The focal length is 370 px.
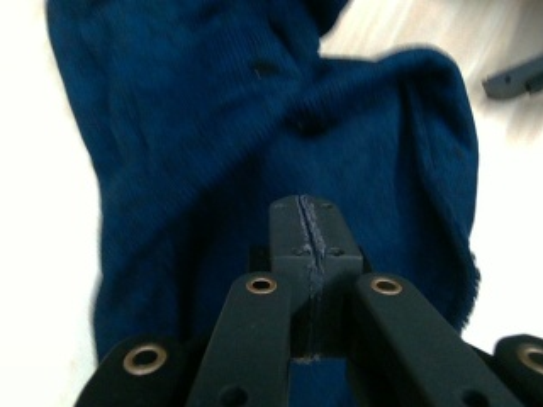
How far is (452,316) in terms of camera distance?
0.551 ft

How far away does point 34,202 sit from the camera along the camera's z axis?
176mm

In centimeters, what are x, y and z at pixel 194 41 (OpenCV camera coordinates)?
(-3.8, -8.0, 18.2)

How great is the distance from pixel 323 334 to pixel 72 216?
0.474 ft

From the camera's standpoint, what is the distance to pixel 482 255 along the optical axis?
0.188 m

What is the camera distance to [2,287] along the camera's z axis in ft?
0.538

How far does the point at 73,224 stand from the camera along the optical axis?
0.175m

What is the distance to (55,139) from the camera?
18.6 centimetres

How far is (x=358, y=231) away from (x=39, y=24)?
0.210m

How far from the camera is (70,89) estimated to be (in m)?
0.187

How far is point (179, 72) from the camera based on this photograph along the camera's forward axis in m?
0.176

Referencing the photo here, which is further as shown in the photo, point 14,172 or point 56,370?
point 14,172

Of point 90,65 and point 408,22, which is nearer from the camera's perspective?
point 90,65

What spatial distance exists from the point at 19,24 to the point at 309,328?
23.4cm

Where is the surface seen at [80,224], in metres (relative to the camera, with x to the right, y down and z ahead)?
(-0.091, 0.010, 0.175)

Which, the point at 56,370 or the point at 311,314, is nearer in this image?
the point at 311,314

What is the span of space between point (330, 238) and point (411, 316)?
0.027m
